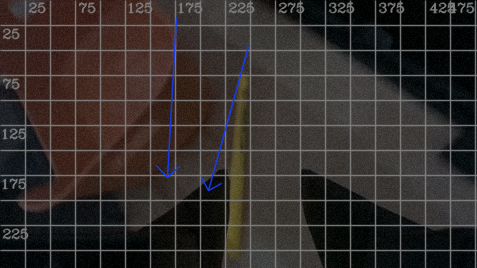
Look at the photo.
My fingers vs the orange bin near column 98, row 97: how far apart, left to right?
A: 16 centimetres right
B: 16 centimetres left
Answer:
B
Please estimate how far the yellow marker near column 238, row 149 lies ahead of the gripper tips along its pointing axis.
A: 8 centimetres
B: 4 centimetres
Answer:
A
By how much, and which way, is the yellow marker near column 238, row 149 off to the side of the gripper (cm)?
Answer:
1 centimetre left
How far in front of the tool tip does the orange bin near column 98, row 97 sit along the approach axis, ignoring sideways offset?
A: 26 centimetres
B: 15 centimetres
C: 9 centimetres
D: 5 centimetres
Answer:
B
